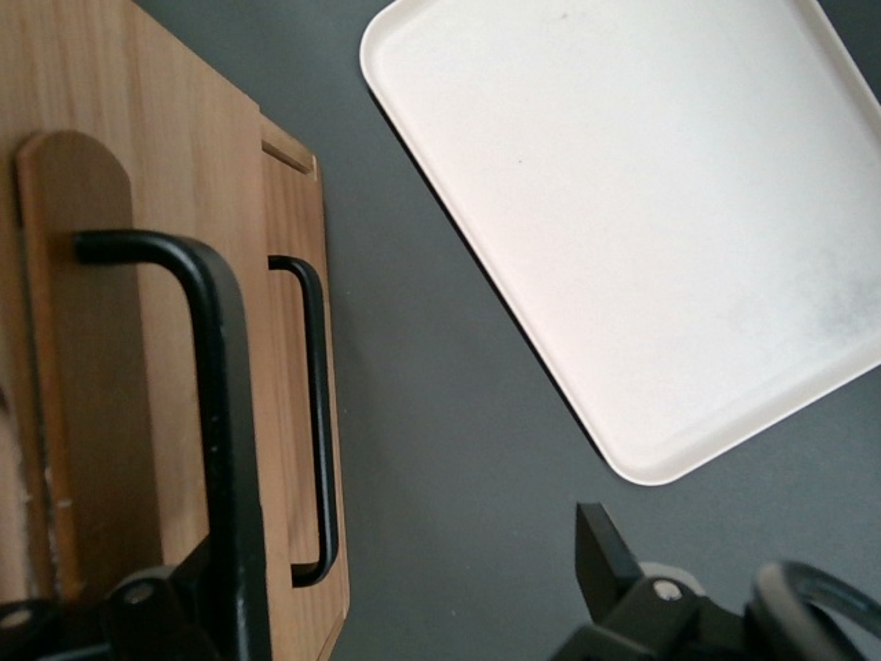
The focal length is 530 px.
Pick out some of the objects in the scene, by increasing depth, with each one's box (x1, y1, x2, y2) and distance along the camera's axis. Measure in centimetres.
- wooden cabinet: [0, 0, 348, 660]; 12.7 cm
- white tray: [361, 0, 881, 485]; 36.1 cm

